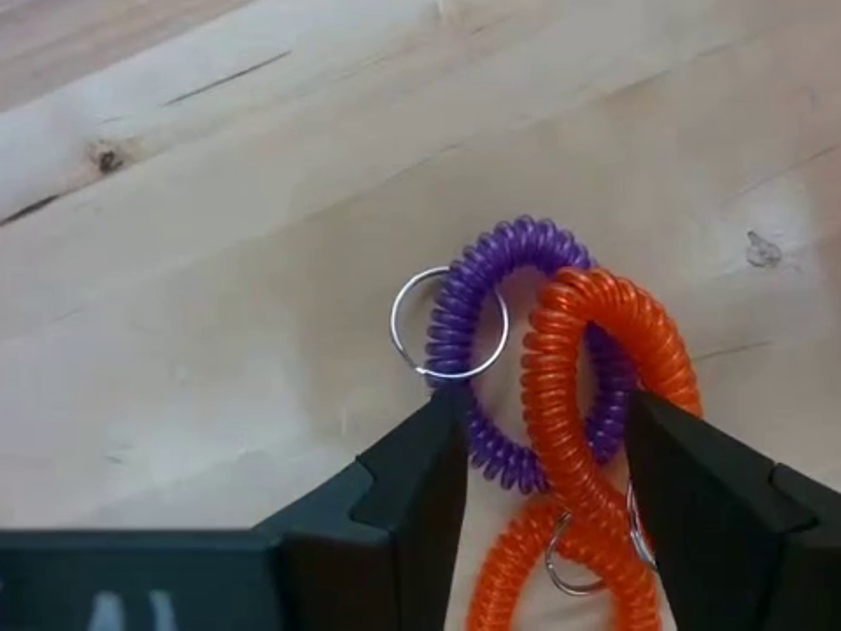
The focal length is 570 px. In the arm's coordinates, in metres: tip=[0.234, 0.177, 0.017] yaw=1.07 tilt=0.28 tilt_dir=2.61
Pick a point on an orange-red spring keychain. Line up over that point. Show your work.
Orange-red spring keychain: at (584, 297)
Spot straight below the gripper: (555, 412)
Gap right in the image ≈ 0.005 m
Gap up in the image ≈ 0.023 m
Image right, in the arm's axes = (cos(yaw), sin(yaw)) = (cos(1.07), sin(1.07)) = (0.480, 0.877)
Image up, in the arm's axes = (-sin(yaw), cos(yaw)) = (-0.877, 0.480)
Move = gap right × image right + gap up × image up = 0.005 × (0.480, 0.877) + 0.023 × (-0.877, 0.480) = (-0.018, 0.015) m
Target = tip + move = (0.234, 0.177) + (-0.018, 0.015) = (0.216, 0.192) m
Distance to move = √((-0.018)² + 0.015²) = 0.023 m
Lined up before moving (within 0.02 m)? 0.023 ≥ 0.02, so no
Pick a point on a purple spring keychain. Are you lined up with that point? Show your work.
Purple spring keychain: at (526, 242)
Spot straight below the gripper: (555, 412)
Gap right in the image ≈ -0.006 m
Gap up in the image ≈ 0.034 m
Image right, in the arm's axes = (cos(yaw), sin(yaw)) = (cos(1.07), sin(1.07)) = (0.480, 0.877)
Image up, in the arm's axes = (-sin(yaw), cos(yaw)) = (-0.877, 0.480)
Move = gap right × image right + gap up × image up = -0.006 × (0.480, 0.877) + 0.034 × (-0.877, 0.480) = (-0.033, 0.011) m
Target = tip + move = (0.234, 0.177) + (-0.033, 0.011) = (0.201, 0.188) m
Distance to move = √((-0.033)² + 0.011²) = 0.035 m
Lined up (within 0.02 m)? 0.035 ≥ 0.02, so no
